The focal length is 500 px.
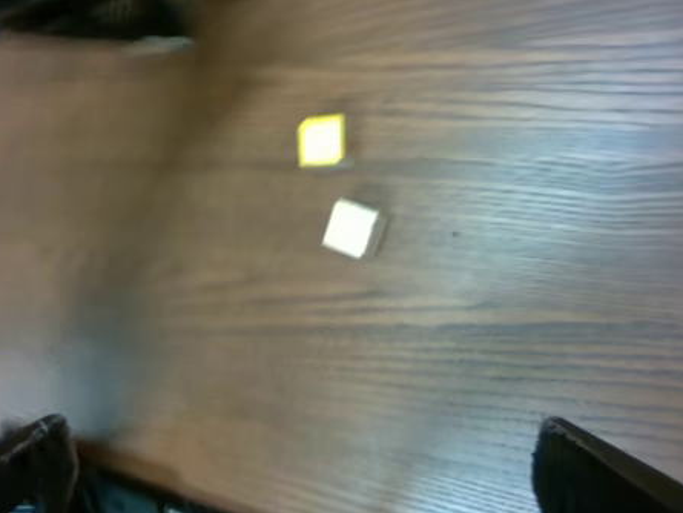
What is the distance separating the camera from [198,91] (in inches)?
16.10

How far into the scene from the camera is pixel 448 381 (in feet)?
1.11

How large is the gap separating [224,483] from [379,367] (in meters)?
0.18

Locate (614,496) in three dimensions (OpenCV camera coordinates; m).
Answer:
(0.039, 0.035, 0.075)

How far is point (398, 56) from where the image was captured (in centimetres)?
34.6

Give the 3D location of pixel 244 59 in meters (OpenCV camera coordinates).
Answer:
(-0.077, -0.157, 0.391)

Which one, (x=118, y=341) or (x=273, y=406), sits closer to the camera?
(x=273, y=406)

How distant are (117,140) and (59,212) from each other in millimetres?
105

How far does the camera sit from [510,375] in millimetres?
325

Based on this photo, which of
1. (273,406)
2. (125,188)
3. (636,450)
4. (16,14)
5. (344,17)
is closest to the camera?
(16,14)

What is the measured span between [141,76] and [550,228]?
357 mm

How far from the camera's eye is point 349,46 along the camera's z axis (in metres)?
0.36

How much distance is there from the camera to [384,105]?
350mm

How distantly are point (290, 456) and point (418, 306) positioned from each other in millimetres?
159

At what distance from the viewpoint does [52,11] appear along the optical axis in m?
0.21

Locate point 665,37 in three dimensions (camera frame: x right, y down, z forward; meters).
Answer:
(0.179, -0.121, 0.290)

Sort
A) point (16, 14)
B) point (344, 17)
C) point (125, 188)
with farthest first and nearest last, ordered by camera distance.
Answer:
point (125, 188), point (344, 17), point (16, 14)

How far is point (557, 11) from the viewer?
30.9 centimetres

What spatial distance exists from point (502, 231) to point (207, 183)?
233mm

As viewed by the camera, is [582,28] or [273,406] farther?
[273,406]

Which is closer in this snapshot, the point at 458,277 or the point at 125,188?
the point at 458,277

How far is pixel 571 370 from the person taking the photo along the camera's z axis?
0.31 metres

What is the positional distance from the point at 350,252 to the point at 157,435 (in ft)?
0.86
